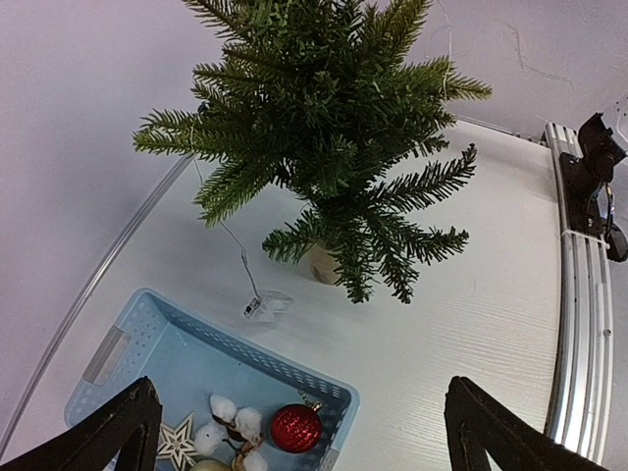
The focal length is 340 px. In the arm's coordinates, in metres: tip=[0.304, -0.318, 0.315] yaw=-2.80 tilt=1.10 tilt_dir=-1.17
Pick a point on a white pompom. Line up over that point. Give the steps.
White pompom: at (223, 407)
Going straight down, the gripper lands at: (331, 436)
Error right in the image ≈ -0.125 m
Error up in the image ≈ 0.032 m
Image right, in the arm's axes = (cos(yaw), sin(yaw)) = (cos(-2.80), sin(-2.80)) = (-0.942, -0.335)
Image up, in the arm's axes = (-sin(yaw), cos(yaw)) = (0.335, -0.942)
Move = error right · image right + error up · image up = -0.125 · (-0.942, -0.335) + 0.032 · (0.335, -0.942) = (0.128, 0.012) m
Target = tip + move = (0.304, -0.318) + (0.128, 0.012) = (0.432, -0.306) m
Length of the move = √(0.128² + 0.012²) = 0.129 m
Already lined up (within 0.02 m)? 0.129 ≥ 0.02, so no
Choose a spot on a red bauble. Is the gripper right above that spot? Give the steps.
Red bauble: at (295, 424)
Going straight down, the gripper lands at: (331, 436)
Error right in the image ≈ -0.036 m
Error up in the image ≈ 0.013 m
Image right, in the arm's axes = (cos(yaw), sin(yaw)) = (cos(-2.80), sin(-2.80)) = (-0.942, -0.335)
Image up, in the arm's axes = (-sin(yaw), cos(yaw)) = (0.335, -0.942)
Move = error right · image right + error up · image up = -0.036 · (-0.942, -0.335) + 0.013 · (0.335, -0.942) = (0.038, 0.000) m
Target = tip + move = (0.304, -0.318) + (0.038, 0.000) = (0.342, -0.318) m
Length of the move = √(0.038² + 0.000²) = 0.038 m
Lined up (within 0.02 m)? 0.038 ≥ 0.02, so no
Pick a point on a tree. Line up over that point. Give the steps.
Tree: at (315, 105)
Going straight down, the gripper lands at: (331, 436)
Error right in the image ≈ 0.007 m, ignoring height (the point only appears left of the landing spot because of the viewpoint)
Error up in the image ≈ 0.144 m
Image right, in the arm's axes = (cos(yaw), sin(yaw)) = (cos(-2.80), sin(-2.80)) = (-0.942, -0.335)
Image up, in the arm's axes = (-sin(yaw), cos(yaw)) = (0.335, -0.942)
Move = error right · image right + error up · image up = 0.007 · (-0.942, -0.335) + 0.144 · (0.335, -0.942) = (0.042, -0.138) m
Target = tip + move = (0.304, -0.318) + (0.042, -0.138) = (0.346, -0.456) m
Length of the move = √(0.042² + (-0.138)²) = 0.144 m
Already lined up (within 0.02 m)? 0.144 ≥ 0.02, so no
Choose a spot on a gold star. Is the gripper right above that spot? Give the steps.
Gold star: at (178, 445)
Going straight down, the gripper lands at: (331, 436)
Error right in the image ≈ -0.188 m
Error up in the image ≈ -0.023 m
Image right, in the arm's axes = (cos(yaw), sin(yaw)) = (cos(-2.80), sin(-2.80)) = (-0.942, -0.335)
Image up, in the arm's axes = (-sin(yaw), cos(yaw)) = (0.335, -0.942)
Move = error right · image right + error up · image up = -0.188 · (-0.942, -0.335) + (-0.023) · (0.335, -0.942) = (0.169, 0.085) m
Target = tip + move = (0.304, -0.318) + (0.169, 0.085) = (0.473, -0.233) m
Length of the move = √(0.169² + 0.085²) = 0.189 m
Lined up (within 0.02 m)? 0.189 ≥ 0.02, so no
